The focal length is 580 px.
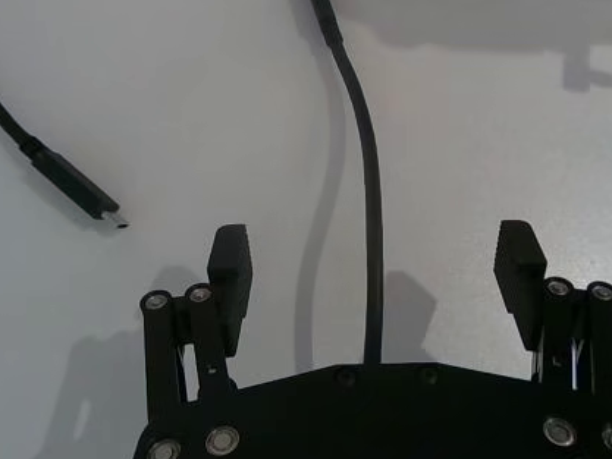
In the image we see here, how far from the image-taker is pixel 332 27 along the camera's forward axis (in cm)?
21.6

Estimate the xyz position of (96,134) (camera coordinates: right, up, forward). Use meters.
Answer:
(-0.068, 0.031, 0.190)

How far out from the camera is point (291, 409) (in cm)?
10.9

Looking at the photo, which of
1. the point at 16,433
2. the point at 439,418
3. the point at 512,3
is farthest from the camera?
the point at 512,3

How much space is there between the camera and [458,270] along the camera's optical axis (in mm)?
198

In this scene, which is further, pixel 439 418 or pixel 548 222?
pixel 548 222

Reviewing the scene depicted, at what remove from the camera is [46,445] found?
6.49 inches

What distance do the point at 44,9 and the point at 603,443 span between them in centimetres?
20.8

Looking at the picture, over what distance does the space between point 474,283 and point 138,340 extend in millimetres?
110

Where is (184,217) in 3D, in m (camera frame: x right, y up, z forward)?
(-0.038, 0.004, 0.187)

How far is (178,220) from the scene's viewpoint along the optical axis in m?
0.187

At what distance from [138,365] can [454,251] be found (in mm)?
108

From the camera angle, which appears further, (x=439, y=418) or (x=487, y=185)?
(x=487, y=185)

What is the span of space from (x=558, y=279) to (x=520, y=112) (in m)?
0.097

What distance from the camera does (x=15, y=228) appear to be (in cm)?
17.9

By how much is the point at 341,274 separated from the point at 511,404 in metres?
0.091

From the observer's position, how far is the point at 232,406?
11.1 centimetres

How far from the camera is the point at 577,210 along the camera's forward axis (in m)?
0.210

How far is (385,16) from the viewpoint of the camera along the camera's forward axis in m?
0.225

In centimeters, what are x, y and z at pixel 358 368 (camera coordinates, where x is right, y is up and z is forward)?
(1.1, -2.7, 11.5)

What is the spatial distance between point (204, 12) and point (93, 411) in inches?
5.49

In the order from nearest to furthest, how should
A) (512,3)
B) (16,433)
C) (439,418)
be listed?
(439,418) → (16,433) → (512,3)
